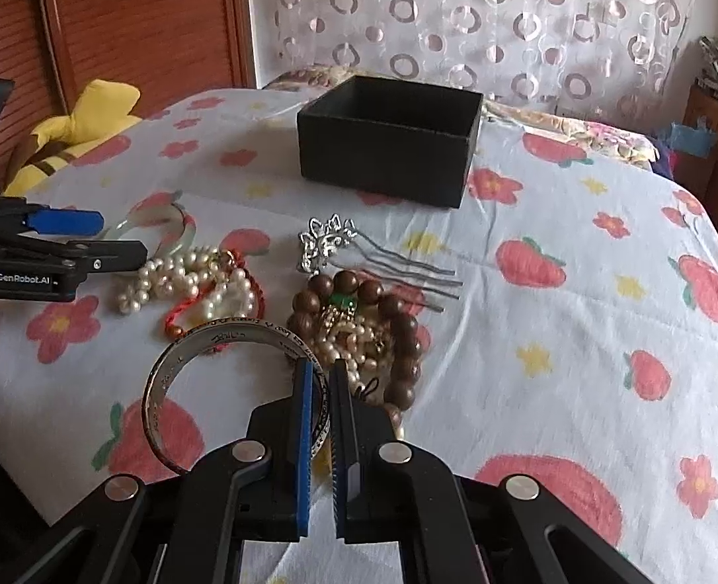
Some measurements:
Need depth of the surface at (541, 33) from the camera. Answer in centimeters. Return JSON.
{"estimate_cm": 156.5}
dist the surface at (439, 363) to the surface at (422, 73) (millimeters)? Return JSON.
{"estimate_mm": 2132}
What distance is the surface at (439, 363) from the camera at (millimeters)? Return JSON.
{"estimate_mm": 193}
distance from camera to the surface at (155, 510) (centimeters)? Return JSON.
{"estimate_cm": 6.6}
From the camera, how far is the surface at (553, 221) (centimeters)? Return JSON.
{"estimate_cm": 28.4}
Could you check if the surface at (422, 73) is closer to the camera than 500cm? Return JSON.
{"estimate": true}
